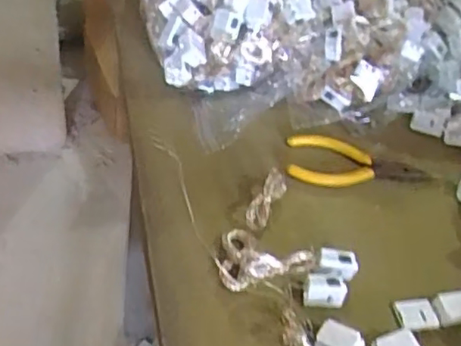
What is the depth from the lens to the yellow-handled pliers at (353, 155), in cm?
48.8
